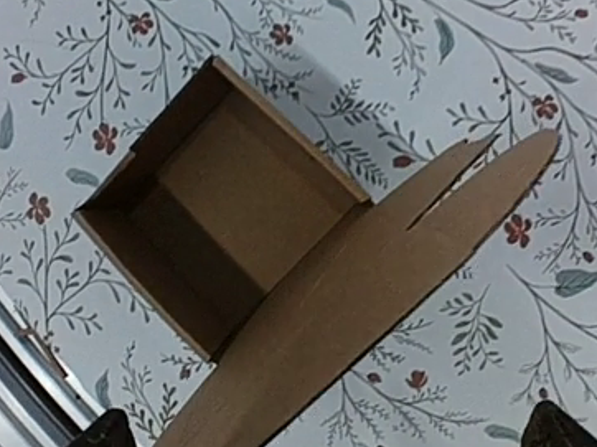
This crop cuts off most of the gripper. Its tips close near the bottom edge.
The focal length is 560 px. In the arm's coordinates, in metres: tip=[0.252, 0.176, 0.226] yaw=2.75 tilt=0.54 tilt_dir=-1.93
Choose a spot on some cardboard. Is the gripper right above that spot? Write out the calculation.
Cardboard: pixel (263, 253)
Spot straight below the gripper: (337, 287)
Error right in the image ≈ -0.041 m
Error up in the image ≈ 0.021 m
Image right, in the arm's axes = (cos(yaw), sin(yaw)) = (cos(2.75), sin(2.75)) = (-0.924, 0.382)
Image up, in the arm's axes = (-sin(yaw), cos(yaw)) = (-0.382, -0.924)
Move = error right · image right + error up · image up = -0.041 · (-0.924, 0.382) + 0.021 · (-0.382, -0.924) = (0.030, -0.035) m
Goal = tip + move = (0.252, 0.176) + (0.030, -0.035) = (0.282, 0.141) m
Distance to move = √(0.030² + (-0.035)²) = 0.046 m
Lined up (within 0.02 m)? 0.046 ≥ 0.02, so no
